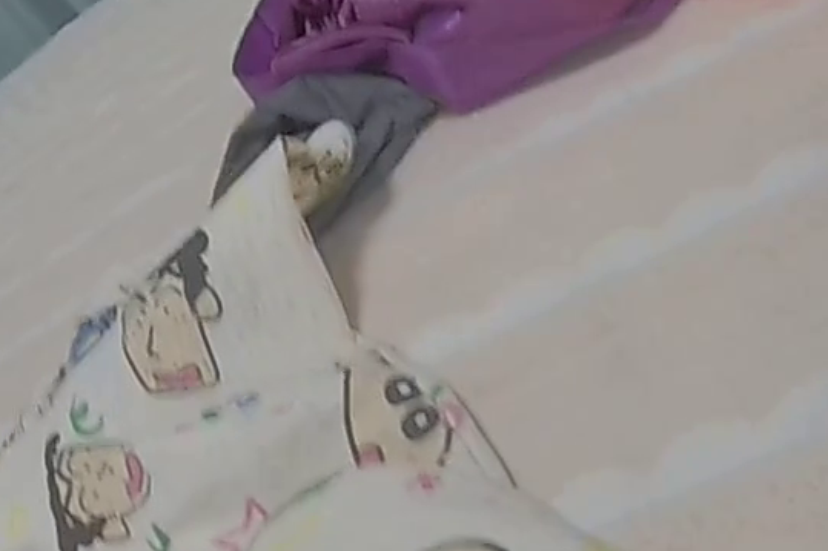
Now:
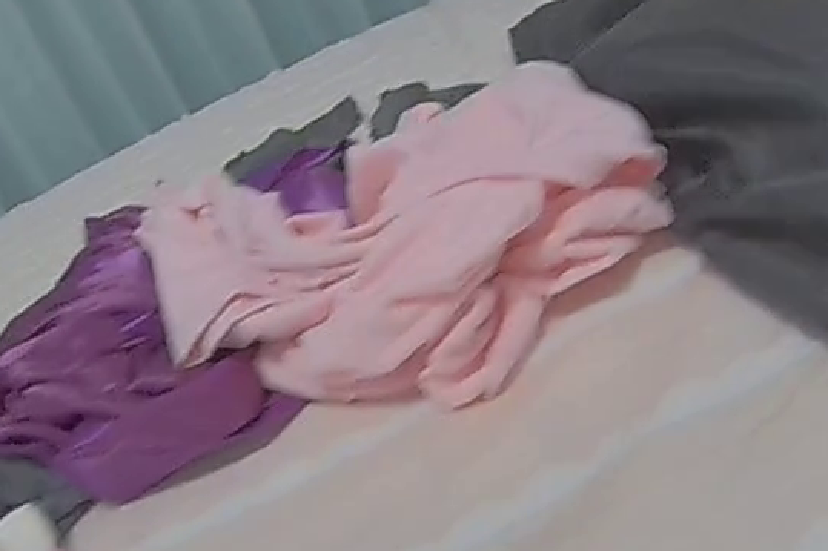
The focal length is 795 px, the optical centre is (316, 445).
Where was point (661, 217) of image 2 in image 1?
out of view
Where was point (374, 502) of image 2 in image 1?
[812, 74]
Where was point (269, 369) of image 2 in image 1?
out of view
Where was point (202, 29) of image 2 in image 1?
out of view
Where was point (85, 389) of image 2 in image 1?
out of view
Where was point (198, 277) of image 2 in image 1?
out of view
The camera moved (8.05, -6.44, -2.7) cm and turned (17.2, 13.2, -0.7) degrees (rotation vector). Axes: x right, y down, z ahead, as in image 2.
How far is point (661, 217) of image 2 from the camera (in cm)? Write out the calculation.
In image 1: out of view, so can't triangulate
Depth by eye ~ 32.2 cm
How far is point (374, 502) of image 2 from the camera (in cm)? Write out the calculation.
In image 1: (812, 74)
Lens distortion: too large to triangulate
Depth by eye ~ 29.5 cm
